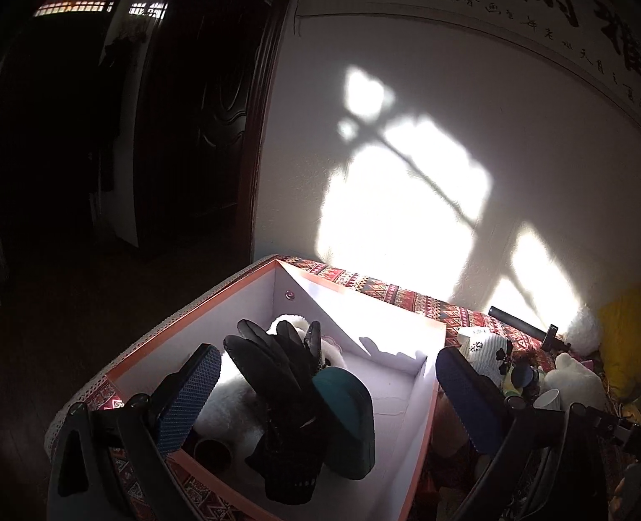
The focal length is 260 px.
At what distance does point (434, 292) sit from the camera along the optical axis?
704 millimetres

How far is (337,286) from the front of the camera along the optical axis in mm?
393

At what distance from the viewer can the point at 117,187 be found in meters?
1.079

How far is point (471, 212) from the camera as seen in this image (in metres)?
0.590

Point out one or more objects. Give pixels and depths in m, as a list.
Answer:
- teal round case (346, 411): 0.194 m
- cup (212, 451): 0.209 m

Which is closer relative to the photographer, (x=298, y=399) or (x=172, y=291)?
(x=298, y=399)

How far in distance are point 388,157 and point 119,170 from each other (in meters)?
1.347

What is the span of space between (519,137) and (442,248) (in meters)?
0.390

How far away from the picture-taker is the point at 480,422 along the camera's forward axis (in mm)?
61

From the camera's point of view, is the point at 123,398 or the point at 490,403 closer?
the point at 490,403

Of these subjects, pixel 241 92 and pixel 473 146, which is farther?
pixel 241 92

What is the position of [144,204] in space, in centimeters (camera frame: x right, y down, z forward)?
(-93.5, -30.6, 112.2)

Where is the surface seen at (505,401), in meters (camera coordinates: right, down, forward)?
(0.062, 0.046, 0.060)

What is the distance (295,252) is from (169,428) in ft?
2.572

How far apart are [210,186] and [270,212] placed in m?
0.954

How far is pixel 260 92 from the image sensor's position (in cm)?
65.6

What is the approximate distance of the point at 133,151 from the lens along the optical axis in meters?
0.926

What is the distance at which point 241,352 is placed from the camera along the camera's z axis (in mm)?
202
